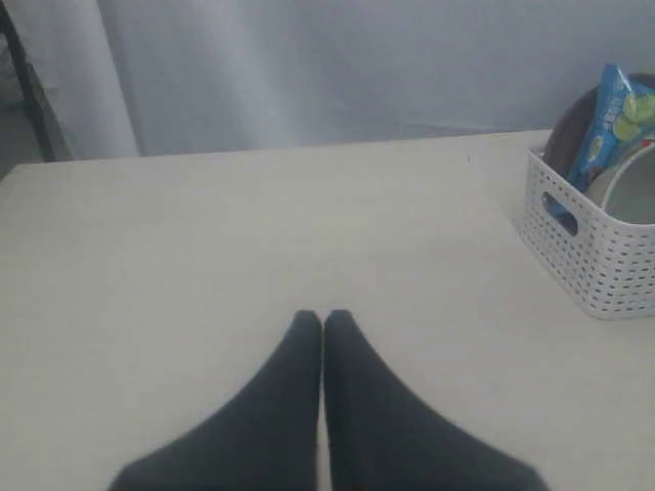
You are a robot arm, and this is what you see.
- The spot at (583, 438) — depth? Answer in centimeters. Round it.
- 31 centimeters.
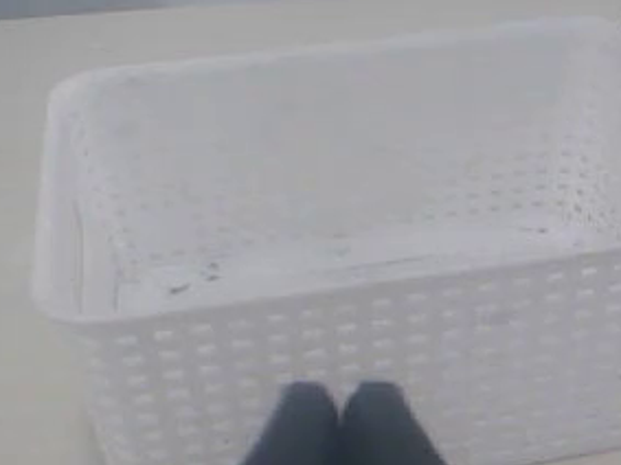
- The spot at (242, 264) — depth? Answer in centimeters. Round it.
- 44 centimeters.
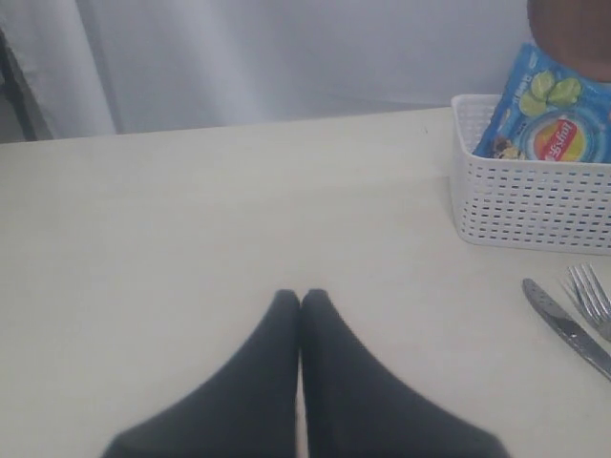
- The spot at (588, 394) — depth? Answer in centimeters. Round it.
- 31 centimeters.
